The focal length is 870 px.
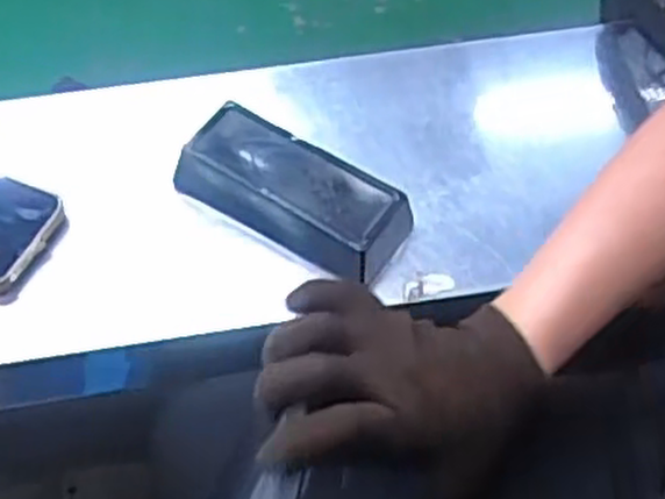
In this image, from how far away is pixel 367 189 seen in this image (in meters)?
0.58

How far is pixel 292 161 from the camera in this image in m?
0.59

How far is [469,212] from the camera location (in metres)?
0.62

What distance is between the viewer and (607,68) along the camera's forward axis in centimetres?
69.7

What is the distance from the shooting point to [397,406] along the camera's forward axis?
0.46 meters

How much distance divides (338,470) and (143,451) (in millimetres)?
934

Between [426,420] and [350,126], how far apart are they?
262 millimetres

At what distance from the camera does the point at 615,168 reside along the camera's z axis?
51.0cm

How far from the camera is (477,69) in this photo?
0.69m

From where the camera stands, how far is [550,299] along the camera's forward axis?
0.50m

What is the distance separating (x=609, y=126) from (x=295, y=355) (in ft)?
1.10

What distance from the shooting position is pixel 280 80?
2.230 feet

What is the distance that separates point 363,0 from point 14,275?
0.39 m

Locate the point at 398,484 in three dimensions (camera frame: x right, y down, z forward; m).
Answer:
(0.033, 0.117, 0.472)

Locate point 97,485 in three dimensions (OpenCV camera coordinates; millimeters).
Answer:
(-337, 329, 1303)

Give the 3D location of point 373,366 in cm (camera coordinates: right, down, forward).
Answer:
(2.1, 5.8, 46.3)

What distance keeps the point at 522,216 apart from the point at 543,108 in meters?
0.11
